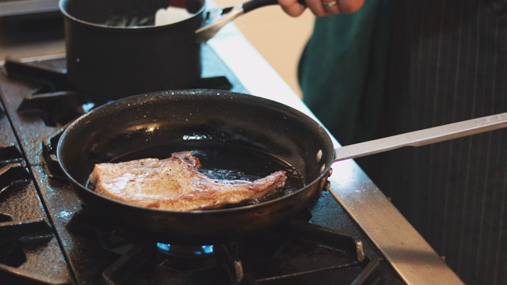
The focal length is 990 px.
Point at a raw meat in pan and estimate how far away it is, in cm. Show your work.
Location: (177, 184)
Edges: (89, 178), (283, 186)
Size in the image = sqrt((283 - 89)**2 + (186 - 178)**2) = 194 px
Physical size ~ 19.0 cm
Depth = focal length * physical size / size in the image = 990 * 19.0 / 194 = 97.0 cm
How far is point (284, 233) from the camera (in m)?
0.96
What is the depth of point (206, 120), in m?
1.11
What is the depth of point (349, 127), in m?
1.46
